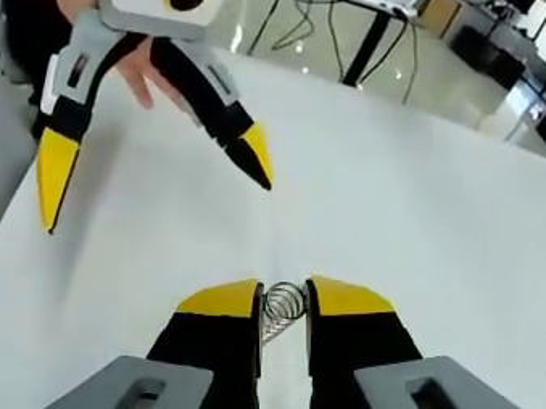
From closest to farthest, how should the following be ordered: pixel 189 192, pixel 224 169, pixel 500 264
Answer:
pixel 189 192, pixel 224 169, pixel 500 264

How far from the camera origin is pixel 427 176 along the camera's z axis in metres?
0.440

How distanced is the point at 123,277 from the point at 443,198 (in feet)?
1.273

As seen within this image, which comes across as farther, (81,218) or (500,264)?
(500,264)

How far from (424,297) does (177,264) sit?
229 mm

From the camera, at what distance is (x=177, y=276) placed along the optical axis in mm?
246

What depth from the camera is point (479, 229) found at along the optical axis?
40.3 cm

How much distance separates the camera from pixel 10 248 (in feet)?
0.657

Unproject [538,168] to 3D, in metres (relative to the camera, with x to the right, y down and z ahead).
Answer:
(0.634, -0.049, 0.634)

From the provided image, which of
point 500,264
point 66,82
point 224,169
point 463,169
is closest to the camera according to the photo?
point 66,82

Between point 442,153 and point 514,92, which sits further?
point 514,92

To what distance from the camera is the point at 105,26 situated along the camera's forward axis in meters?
0.171

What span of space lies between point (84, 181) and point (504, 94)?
5.312 meters

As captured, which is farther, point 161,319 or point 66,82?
point 161,319

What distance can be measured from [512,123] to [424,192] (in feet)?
13.099

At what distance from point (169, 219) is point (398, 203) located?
25.5cm

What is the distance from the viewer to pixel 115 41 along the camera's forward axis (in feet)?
0.571

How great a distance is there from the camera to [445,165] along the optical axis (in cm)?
47.7

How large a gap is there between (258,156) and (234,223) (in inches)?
2.89

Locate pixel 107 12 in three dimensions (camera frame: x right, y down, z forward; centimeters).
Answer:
(-10.0, -10.9, 16.1)

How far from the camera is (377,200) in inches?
14.67

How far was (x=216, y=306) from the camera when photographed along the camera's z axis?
0.097m

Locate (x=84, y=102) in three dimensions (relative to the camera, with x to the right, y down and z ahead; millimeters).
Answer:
(-102, -50, 157)
